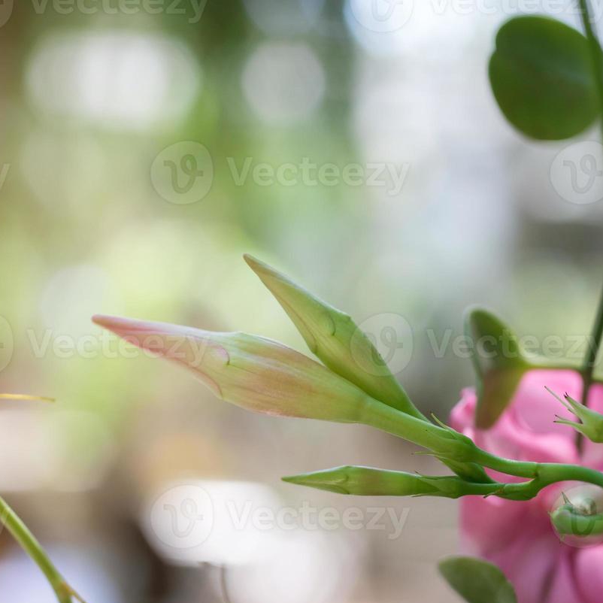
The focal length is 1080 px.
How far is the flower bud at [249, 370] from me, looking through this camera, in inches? 7.4
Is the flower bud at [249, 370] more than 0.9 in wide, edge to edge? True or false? false
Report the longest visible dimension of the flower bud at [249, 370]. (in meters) 0.050
